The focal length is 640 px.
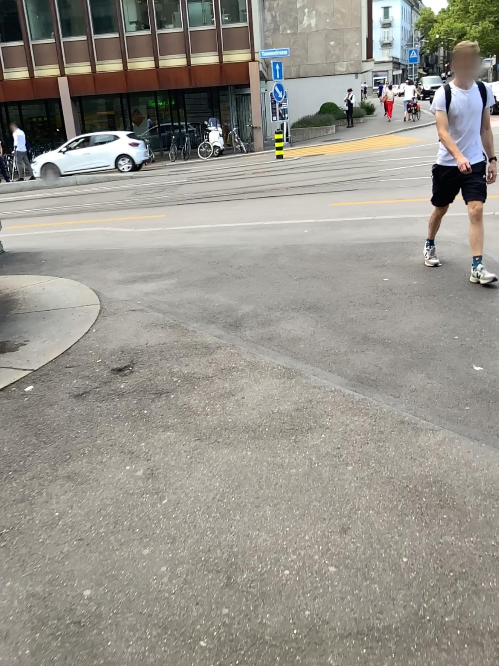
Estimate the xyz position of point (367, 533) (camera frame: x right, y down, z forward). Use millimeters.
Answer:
(435, 741, 2357)

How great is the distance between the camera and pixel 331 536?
2.36m

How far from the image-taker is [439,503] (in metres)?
2.50

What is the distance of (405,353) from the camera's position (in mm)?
4008

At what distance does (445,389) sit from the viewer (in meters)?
3.47

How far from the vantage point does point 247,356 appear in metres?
4.18

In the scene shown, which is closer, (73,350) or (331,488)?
(331,488)

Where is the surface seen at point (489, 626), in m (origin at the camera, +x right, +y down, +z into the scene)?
(0.72, 0.88, 1.91)

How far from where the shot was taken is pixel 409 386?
11.7ft

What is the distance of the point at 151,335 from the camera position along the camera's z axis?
4.71m

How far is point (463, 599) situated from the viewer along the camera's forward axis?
202 centimetres

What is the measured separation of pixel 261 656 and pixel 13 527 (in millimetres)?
1217

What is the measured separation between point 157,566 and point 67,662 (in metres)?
0.46

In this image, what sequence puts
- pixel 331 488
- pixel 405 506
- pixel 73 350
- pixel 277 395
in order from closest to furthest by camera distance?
pixel 405 506 → pixel 331 488 → pixel 277 395 → pixel 73 350

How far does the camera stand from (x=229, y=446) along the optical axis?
3.06m

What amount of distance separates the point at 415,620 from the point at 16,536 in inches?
59.9

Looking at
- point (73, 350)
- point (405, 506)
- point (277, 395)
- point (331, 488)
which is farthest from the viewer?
point (73, 350)

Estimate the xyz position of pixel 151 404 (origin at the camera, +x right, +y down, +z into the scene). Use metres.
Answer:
(-0.55, 0.40, 3.58)

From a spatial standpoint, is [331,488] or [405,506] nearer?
[405,506]

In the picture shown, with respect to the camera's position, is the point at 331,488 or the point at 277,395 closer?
the point at 331,488

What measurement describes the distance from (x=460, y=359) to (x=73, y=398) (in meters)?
2.31

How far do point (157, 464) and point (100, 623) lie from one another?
0.98 meters

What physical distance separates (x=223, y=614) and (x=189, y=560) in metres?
0.31
